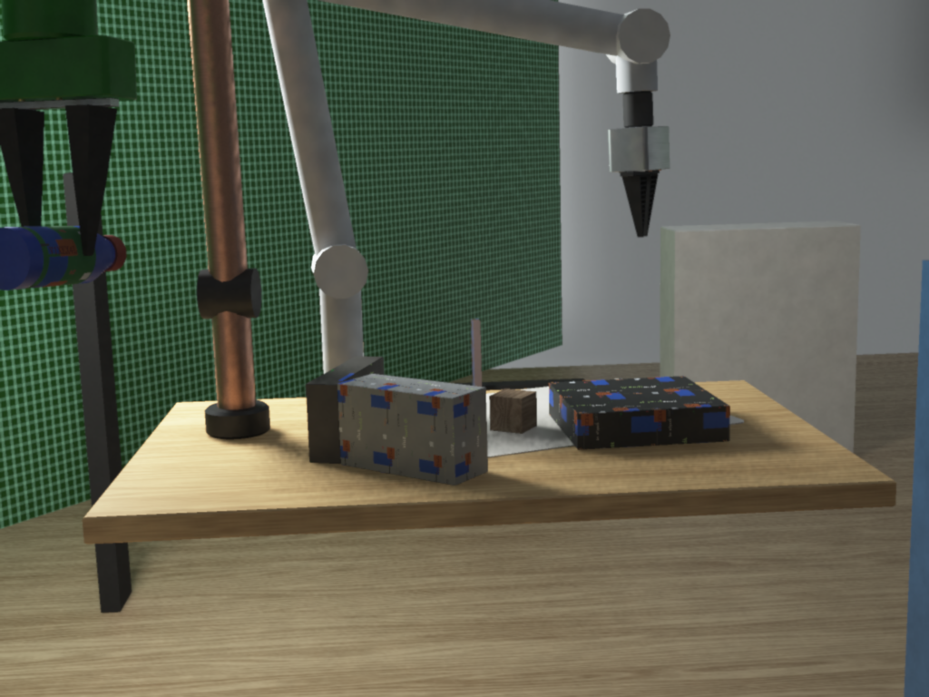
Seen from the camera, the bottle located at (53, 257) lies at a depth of 0.9 meters.
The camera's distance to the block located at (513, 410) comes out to 1.4 meters.
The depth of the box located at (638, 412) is 1.4 meters.
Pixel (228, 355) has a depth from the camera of 1.5 meters.
